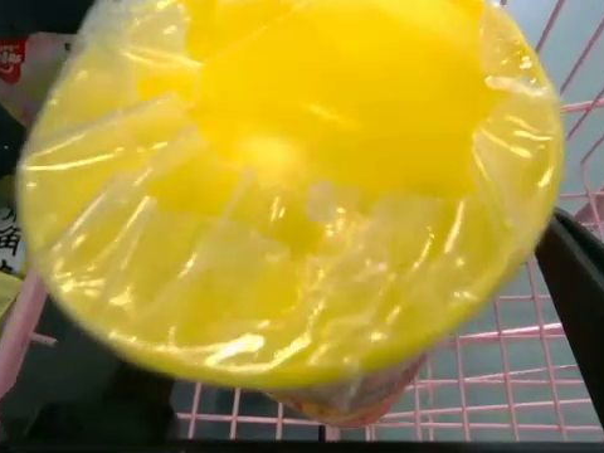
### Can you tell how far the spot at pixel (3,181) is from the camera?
About 20.5 in

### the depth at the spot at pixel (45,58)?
About 12.1 in

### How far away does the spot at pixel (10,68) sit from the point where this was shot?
About 12.4 in

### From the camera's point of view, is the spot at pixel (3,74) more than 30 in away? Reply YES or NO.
NO

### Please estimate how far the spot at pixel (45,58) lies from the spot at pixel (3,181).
About 11.2 in

